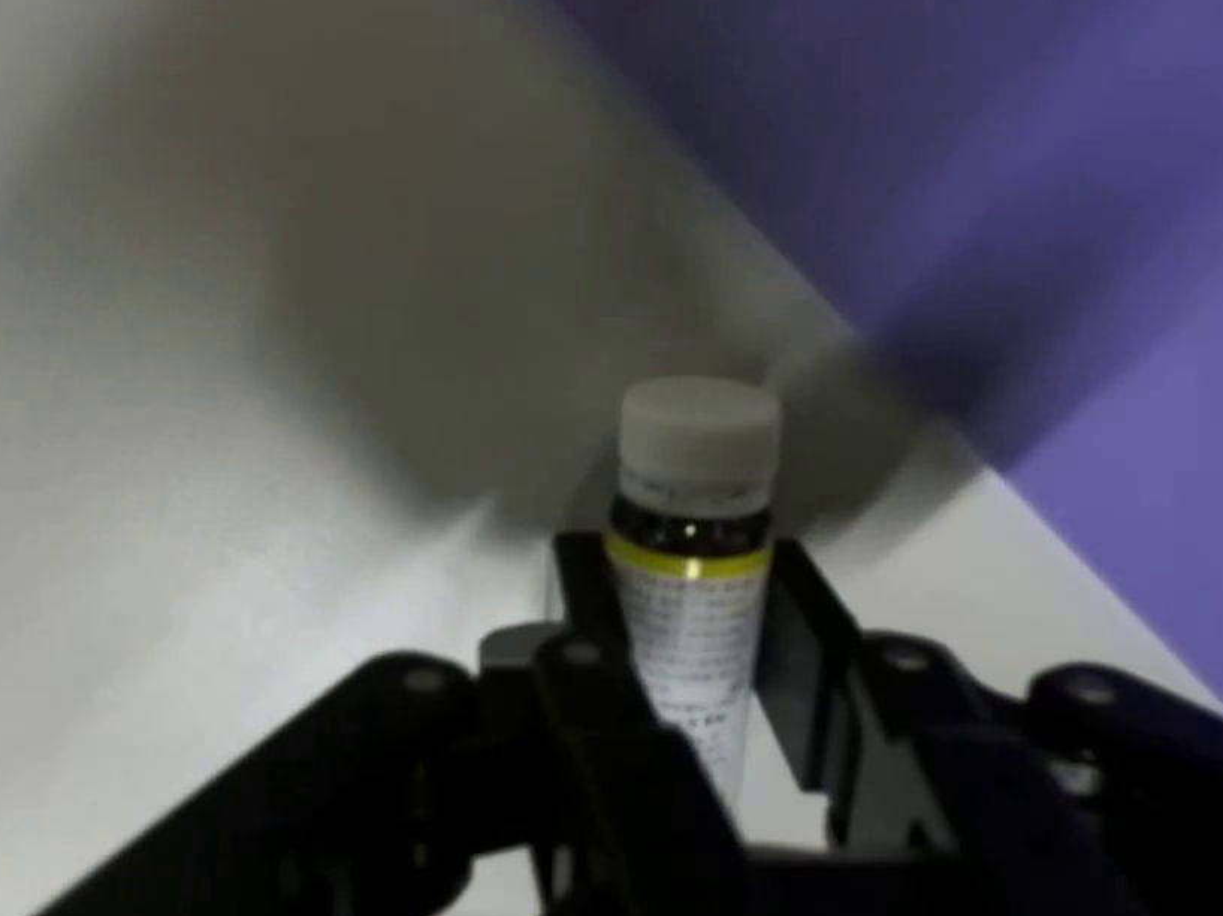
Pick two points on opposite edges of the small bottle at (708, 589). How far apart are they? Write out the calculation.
Actual size ≈ 2.1 cm
Opposite edges: (615, 578), (763, 596)
Size in the image = √((763 - 615)² + (596 - 578)²) = 149 px
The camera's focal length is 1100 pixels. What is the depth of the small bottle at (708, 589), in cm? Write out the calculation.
Distance from the camera = focal length · actual size / size in the image = 1100 · 2.1 / 149 = 15.5 cm
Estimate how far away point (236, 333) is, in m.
0.156
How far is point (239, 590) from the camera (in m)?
0.171
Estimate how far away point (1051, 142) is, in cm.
15.8
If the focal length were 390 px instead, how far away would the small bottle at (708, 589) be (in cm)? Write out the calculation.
Distance from the camera = focal length · actual size / size in the image = 390 · 2.1 / 149 = 5.5 cm
